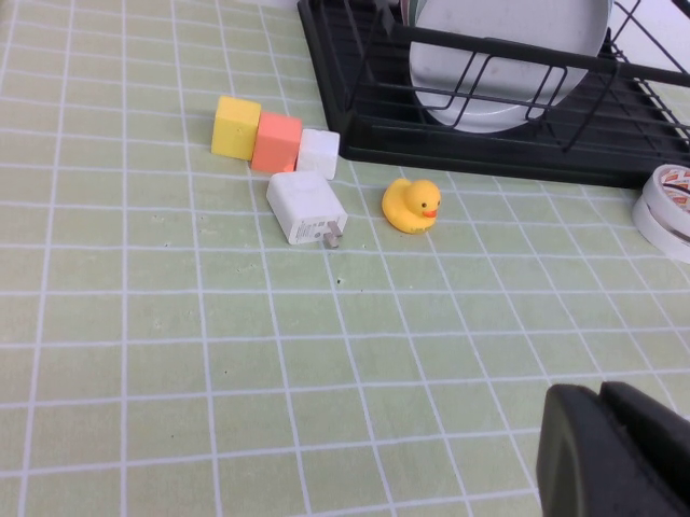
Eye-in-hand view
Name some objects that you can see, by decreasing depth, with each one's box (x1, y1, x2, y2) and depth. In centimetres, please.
- black dish rack: [299, 0, 690, 187], 70.4 cm
- white plate: [410, 0, 610, 134], 64.0 cm
- white tape roll: [643, 165, 690, 240], 61.1 cm
- white tape roll: [633, 196, 690, 264], 60.9 cm
- white cube: [296, 128, 340, 180], 53.8 cm
- yellow rubber duck: [382, 179, 441, 234], 52.4 cm
- orange cube: [251, 112, 302, 173], 52.3 cm
- yellow cube: [211, 96, 261, 160], 52.2 cm
- white power adapter: [266, 171, 348, 248], 48.6 cm

